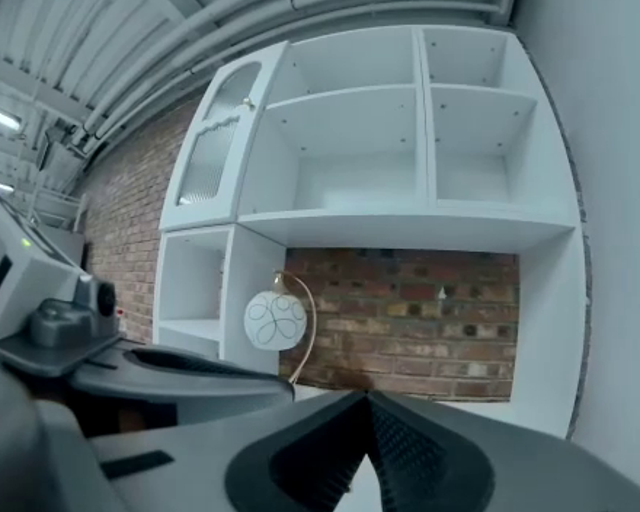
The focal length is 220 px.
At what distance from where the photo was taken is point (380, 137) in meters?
0.592

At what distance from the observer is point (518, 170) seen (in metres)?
0.416

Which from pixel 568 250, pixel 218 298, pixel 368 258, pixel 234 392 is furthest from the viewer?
pixel 218 298

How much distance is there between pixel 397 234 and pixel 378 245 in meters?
0.103

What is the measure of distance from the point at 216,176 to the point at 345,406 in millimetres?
595

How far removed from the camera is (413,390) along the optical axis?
531 mm

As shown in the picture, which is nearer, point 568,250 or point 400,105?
point 568,250

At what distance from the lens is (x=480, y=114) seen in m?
0.402

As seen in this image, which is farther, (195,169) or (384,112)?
(195,169)

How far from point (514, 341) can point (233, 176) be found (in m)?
0.866

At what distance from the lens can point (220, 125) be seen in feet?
1.936

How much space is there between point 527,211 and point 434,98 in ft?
1.100

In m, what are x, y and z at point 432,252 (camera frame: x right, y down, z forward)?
(0.332, -0.017, 0.594)

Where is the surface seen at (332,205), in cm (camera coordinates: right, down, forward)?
(3.5, -15.6, 67.9)

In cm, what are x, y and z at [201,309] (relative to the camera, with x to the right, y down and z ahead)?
(-39.6, 16.4, 69.4)

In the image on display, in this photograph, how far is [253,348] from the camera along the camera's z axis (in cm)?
53.3

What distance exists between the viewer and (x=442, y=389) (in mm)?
499

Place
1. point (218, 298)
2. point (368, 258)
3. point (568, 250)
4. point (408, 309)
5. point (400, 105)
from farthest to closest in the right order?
point (218, 298)
point (368, 258)
point (408, 309)
point (400, 105)
point (568, 250)

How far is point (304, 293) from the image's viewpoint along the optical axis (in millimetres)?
729

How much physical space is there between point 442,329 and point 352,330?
0.901 ft

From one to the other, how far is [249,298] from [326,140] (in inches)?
19.85

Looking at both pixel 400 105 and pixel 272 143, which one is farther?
pixel 272 143

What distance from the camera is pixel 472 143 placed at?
505 millimetres
